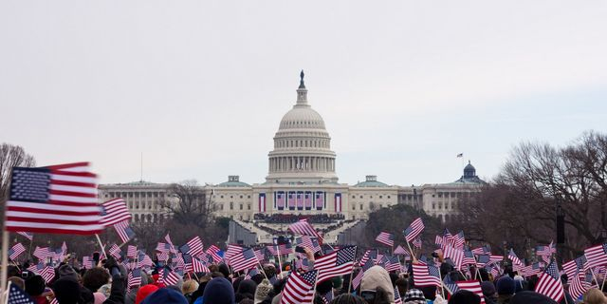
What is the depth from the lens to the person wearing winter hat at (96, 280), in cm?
1451.6
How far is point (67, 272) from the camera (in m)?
15.84
